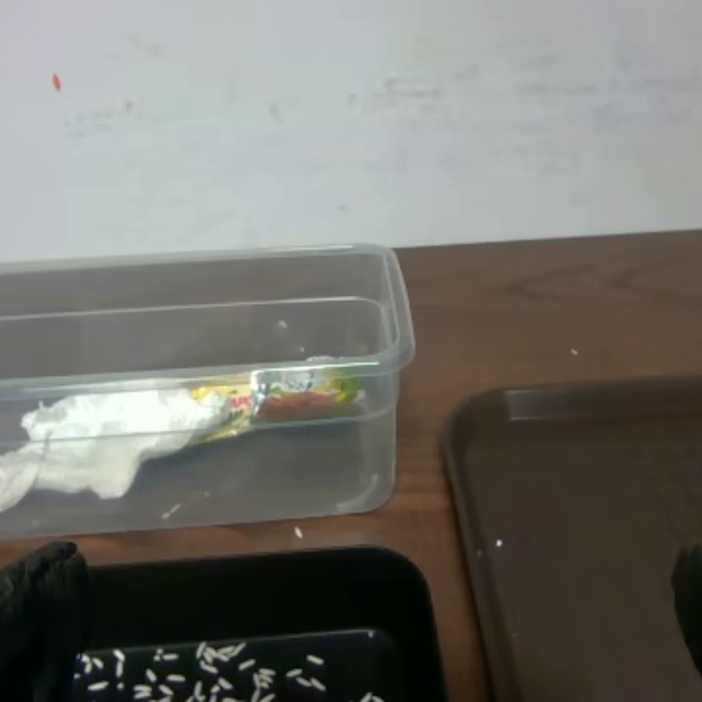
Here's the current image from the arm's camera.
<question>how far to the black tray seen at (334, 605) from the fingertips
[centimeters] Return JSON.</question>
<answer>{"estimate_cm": 18.3}</answer>
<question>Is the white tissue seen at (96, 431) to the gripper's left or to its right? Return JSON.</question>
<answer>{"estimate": "left"}</answer>
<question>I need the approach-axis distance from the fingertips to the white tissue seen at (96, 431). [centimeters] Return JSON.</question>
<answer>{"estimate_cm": 16.0}</answer>
